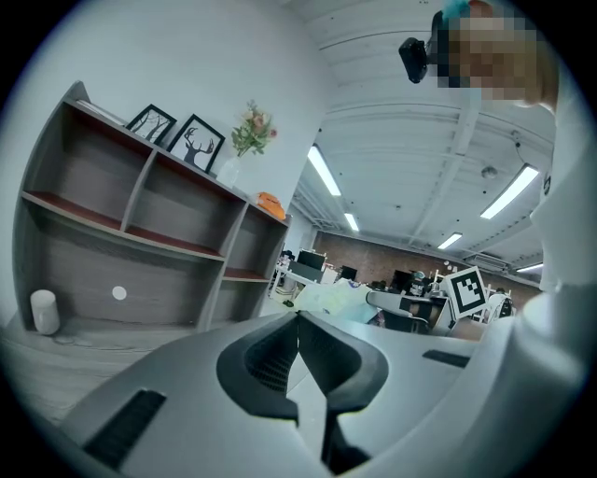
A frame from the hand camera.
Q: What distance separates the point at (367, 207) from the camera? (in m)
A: 3.448 m
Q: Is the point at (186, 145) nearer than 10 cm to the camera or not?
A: Nope
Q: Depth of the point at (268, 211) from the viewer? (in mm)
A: 564 mm
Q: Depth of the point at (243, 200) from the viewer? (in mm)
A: 454 mm
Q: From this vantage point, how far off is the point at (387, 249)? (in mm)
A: 4663 mm
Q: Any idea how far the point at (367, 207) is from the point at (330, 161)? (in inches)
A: 69.0 in
